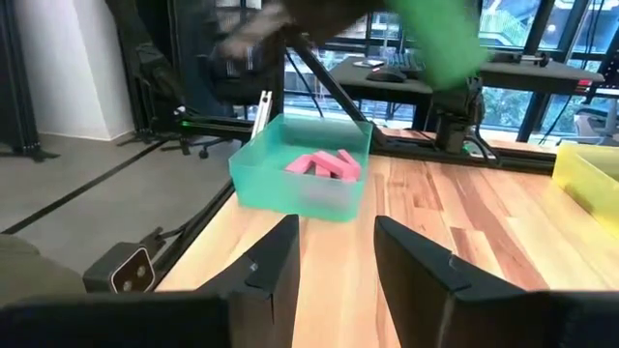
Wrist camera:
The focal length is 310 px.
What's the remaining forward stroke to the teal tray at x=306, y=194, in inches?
11 inches
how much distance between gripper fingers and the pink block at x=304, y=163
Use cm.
44 centimeters
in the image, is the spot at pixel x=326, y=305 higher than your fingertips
No
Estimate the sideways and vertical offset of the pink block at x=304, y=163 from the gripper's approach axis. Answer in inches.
Left 1 inch, down 5 inches
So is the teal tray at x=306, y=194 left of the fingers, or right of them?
Left
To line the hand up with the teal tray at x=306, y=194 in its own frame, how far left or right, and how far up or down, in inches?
Left 1 inch, down 5 inches
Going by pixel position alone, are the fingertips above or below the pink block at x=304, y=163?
Below
